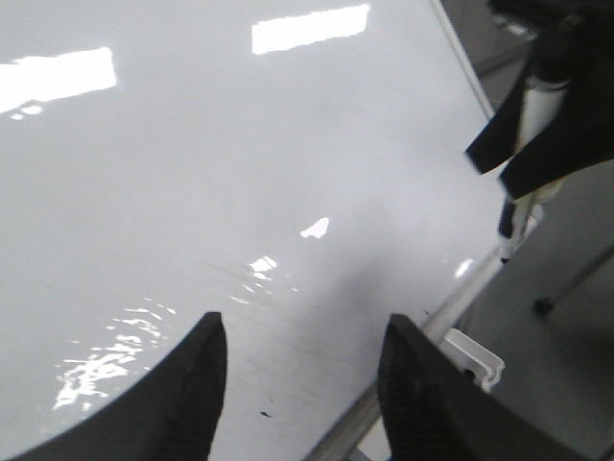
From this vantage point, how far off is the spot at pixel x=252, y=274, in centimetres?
31.0
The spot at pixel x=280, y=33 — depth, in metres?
0.380
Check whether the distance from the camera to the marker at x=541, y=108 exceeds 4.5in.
yes
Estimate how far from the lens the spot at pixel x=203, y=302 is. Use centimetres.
28.4
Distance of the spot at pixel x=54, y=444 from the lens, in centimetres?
6.3
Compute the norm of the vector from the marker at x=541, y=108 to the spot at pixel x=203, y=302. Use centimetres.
20.8
